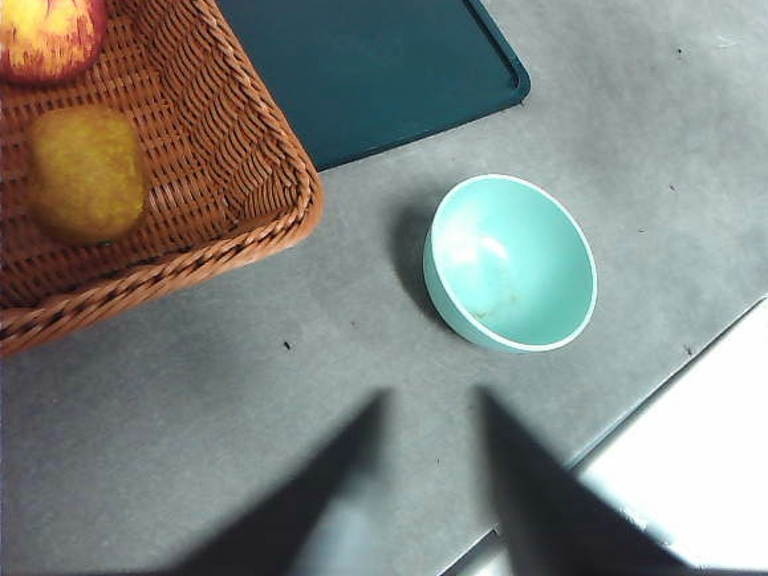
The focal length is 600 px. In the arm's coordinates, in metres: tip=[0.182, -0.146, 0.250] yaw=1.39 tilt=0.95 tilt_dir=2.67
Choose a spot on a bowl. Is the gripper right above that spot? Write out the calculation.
Bowl: pixel (508, 256)
Going straight down, the gripper lands at: (270, 532)
Gap right in the image ≈ 0.145 m
Gap up in the image ≈ 0.189 m
Image right, in the arm's axes = (cos(yaw), sin(yaw)) = (cos(1.39), sin(1.39)) = (0.180, 0.984)
Image up, in the arm's axes = (-sin(yaw), cos(yaw)) = (-0.984, 0.180)
Move = gap right * image right + gap up * image up = 0.145 * (0.180, 0.984) + 0.189 * (-0.984, 0.180) = (-0.160, 0.177) m
Target = tip + move = (0.182, -0.146) + (-0.160, 0.177) = (0.022, 0.031) m
Length of the move = sqrt((-0.160)^2 + 0.177^2) = 0.239 m
Lined up (within 0.02 m)? 0.239 >= 0.02, so no
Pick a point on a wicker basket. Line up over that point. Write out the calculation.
Wicker basket: pixel (234, 198)
Going straight down, the gripper lands at: (270, 532)
Gap right in the image ≈ -0.050 m
Gap up in the image ≈ 0.177 m
Image right, in the arm's axes = (cos(yaw), sin(yaw)) = (cos(1.39), sin(1.39)) = (0.180, 0.984)
Image up, in the arm's axes = (-sin(yaw), cos(yaw)) = (-0.984, 0.180)
Move = gap right * image right + gap up * image up = -0.050 * (0.180, 0.984) + 0.177 * (-0.984, 0.180) = (-0.183, -0.017) m
Target = tip + move = (0.182, -0.146) + (-0.183, -0.017) = (-0.001, -0.163) m
Length of the move = sqrt((-0.183)^2 + (-0.017)^2) = 0.184 m
Lined up to begin with (within 0.02 m)? 0.184 >= 0.02, so no
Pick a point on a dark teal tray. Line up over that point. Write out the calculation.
Dark teal tray: pixel (378, 55)
Going straight down, the gripper lands at: (270, 532)
Gap right in the image ≈ 0.035 m
Gap up in the image ≈ 0.339 m
Image right, in the arm's axes = (cos(yaw), sin(yaw)) = (cos(1.39), sin(1.39)) = (0.180, 0.984)
Image up, in the arm's axes = (-sin(yaw), cos(yaw)) = (-0.984, 0.180)
Move = gap right * image right + gap up * image up = 0.035 * (0.180, 0.984) + 0.339 * (-0.984, 0.180) = (-0.327, 0.095) m
Target = tip + move = (0.182, -0.146) + (-0.327, 0.095) = (-0.145, -0.051) m
Length of the move = sqrt((-0.327)^2 + 0.095^2) = 0.341 m
Lined up to begin with (within 0.02 m)? 0.341 >= 0.02, so no
